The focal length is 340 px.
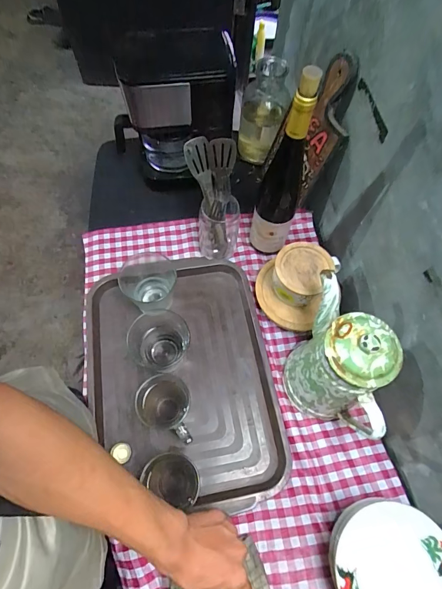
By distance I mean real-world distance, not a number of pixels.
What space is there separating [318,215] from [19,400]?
650mm

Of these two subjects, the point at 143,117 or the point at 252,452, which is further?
the point at 143,117

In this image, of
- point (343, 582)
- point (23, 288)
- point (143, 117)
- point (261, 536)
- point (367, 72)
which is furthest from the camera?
point (23, 288)

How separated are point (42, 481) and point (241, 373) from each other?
0.382 metres

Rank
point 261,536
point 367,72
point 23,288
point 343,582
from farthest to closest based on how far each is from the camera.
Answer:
1. point 23,288
2. point 367,72
3. point 261,536
4. point 343,582

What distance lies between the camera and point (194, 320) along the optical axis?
63.6cm

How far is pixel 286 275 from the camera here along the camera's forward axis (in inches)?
22.45

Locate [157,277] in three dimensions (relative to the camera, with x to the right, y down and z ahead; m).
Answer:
(-0.121, -0.033, 0.645)

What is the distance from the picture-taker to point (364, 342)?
40.8 cm

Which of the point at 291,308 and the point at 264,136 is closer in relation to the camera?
the point at 291,308

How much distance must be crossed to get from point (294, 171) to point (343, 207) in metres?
0.157

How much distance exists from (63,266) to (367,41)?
1.262 metres

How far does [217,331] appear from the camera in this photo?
63.2 cm

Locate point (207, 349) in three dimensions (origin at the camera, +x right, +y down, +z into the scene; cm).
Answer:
(-2.5, 9.9, 61.4)

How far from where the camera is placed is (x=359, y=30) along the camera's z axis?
0.540m

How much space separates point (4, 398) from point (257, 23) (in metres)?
2.559

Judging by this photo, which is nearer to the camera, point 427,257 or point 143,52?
point 427,257

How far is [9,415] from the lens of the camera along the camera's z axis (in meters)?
0.239

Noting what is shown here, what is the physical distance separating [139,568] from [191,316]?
0.382 meters

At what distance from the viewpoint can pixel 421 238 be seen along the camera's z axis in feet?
1.454

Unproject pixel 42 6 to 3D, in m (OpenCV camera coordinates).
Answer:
(-0.837, -1.346, 1.596)

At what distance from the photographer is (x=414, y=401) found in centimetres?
51.1

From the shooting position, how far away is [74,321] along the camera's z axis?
134.1 centimetres
